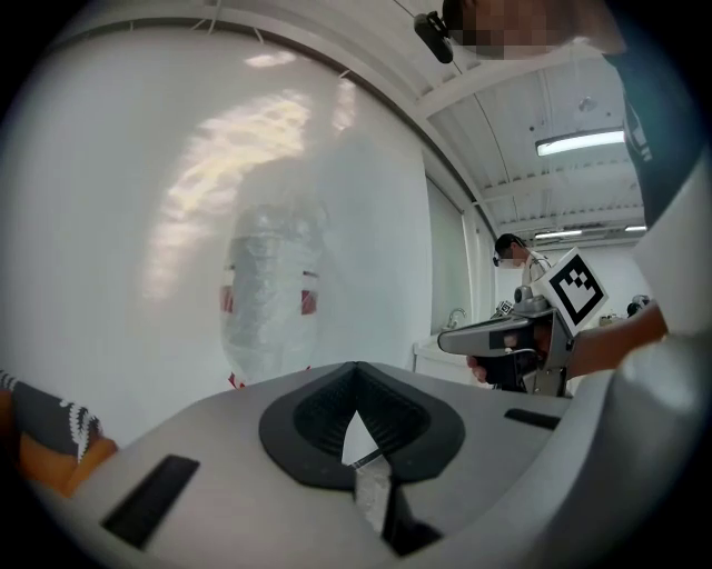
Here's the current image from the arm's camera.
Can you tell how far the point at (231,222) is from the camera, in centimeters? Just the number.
47.1
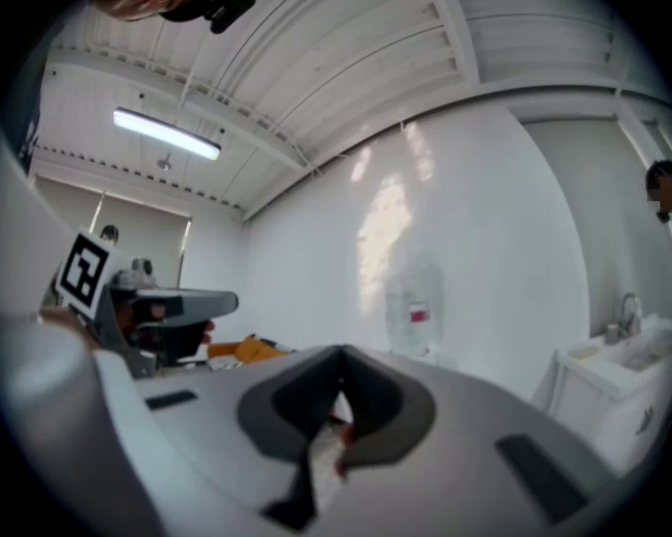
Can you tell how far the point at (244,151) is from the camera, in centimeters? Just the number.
165.4
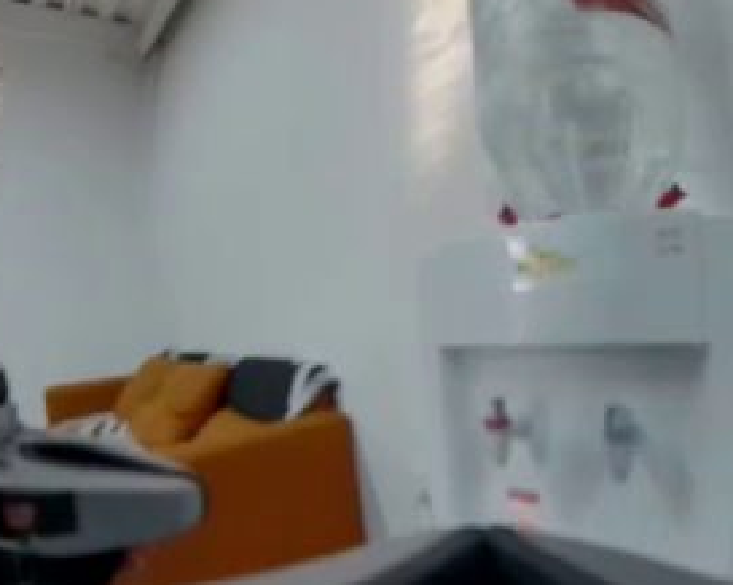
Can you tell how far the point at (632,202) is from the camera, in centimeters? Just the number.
34.8
